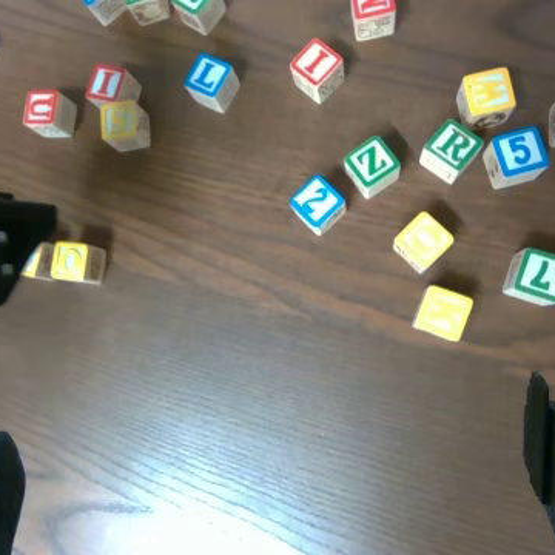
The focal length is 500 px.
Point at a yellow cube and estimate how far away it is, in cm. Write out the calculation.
Pixel: (444, 307)
Opposite edges: (421, 305), (466, 321)
Span in the image = √((466 − 421)² + (321 − 305)²) = 48 px
Actual span ≈ 3.1 cm
Depth = focal length × actual span ÷ span in the image = 500 × 3.1 ÷ 48 = 32.3 cm
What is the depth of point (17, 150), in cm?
46.1
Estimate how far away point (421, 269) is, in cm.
34.7
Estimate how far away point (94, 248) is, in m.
0.415
